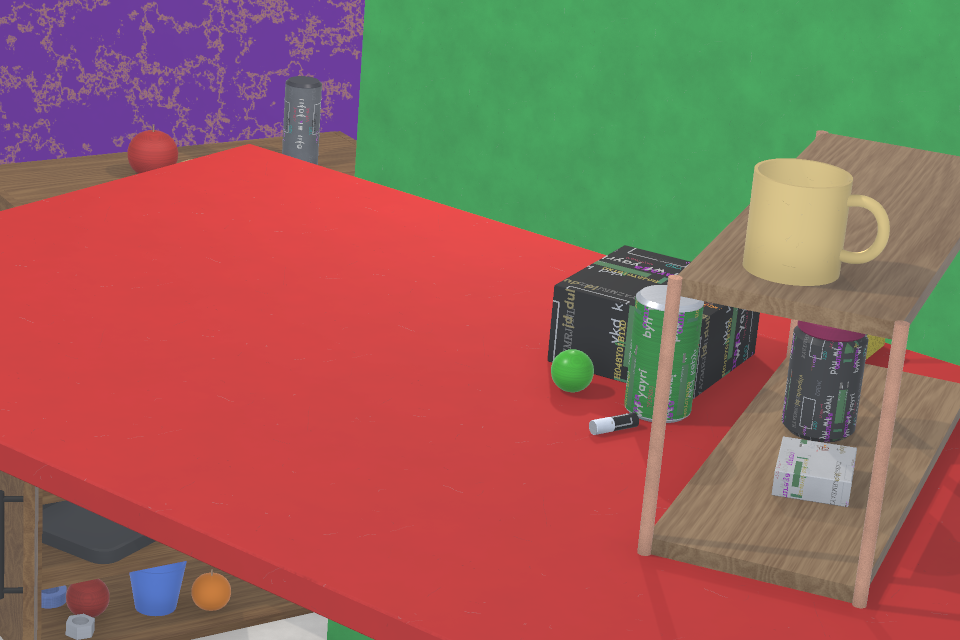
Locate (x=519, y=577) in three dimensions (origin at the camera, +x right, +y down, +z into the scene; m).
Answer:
(0.033, 0.214, 1.914)

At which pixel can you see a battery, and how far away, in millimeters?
(613,423), 2204 millimeters

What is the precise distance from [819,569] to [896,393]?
0.185 m

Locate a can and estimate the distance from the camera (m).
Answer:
(649, 353), 2.216 m

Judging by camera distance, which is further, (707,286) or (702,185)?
(702,185)

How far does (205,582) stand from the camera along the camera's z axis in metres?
3.489

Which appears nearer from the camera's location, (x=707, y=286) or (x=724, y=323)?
(x=707, y=286)

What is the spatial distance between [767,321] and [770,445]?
37.8 centimetres

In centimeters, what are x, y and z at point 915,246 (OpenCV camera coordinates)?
(38.0, -6.4, 200.9)

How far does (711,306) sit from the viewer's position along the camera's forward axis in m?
2.314

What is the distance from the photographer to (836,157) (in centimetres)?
224.9

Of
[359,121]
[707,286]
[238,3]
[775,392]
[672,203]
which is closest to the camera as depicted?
[707,286]

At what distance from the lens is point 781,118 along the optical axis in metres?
2.780

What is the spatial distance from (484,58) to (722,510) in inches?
45.02

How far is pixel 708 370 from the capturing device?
2.321 meters

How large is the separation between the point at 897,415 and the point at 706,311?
0.701 feet

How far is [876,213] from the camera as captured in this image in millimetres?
1879

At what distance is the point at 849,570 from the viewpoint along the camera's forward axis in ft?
6.361

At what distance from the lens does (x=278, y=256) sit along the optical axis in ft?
8.544
